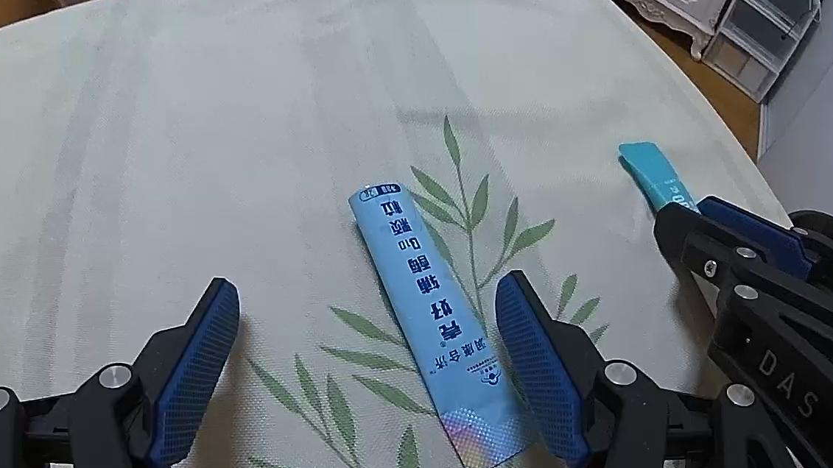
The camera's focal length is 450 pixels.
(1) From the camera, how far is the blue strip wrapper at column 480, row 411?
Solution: Somewhere near 10.4 centimetres.
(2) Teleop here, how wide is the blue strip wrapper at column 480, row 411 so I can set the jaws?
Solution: 1.9 centimetres, roughly.
